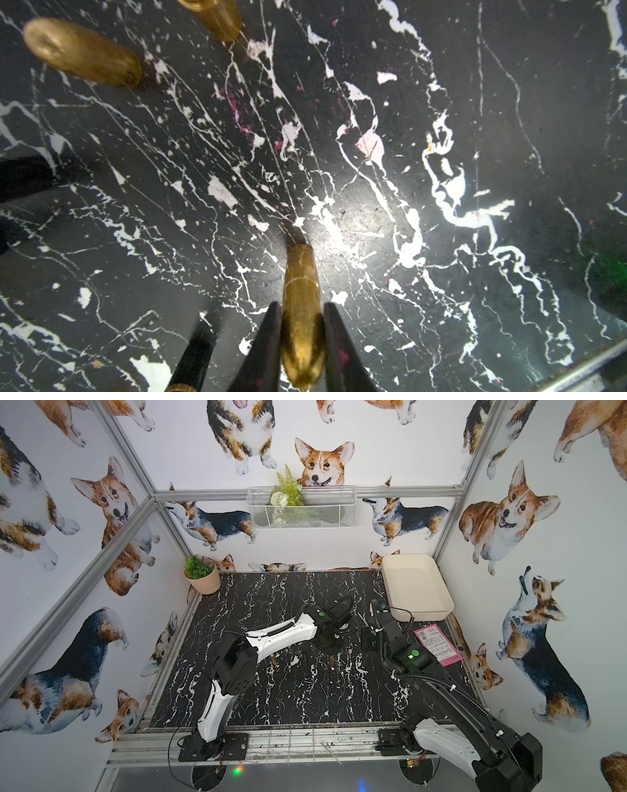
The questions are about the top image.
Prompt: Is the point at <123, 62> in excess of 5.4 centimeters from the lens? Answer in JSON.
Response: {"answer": true}

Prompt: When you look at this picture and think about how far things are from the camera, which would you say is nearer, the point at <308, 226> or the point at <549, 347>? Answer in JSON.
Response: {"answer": "point at <308, 226>"}

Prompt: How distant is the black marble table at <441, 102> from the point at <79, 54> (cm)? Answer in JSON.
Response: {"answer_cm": 16.9}

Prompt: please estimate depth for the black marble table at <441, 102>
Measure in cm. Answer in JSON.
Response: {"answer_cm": 12.5}

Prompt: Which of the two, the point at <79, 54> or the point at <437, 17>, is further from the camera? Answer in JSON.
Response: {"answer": "point at <437, 17>"}

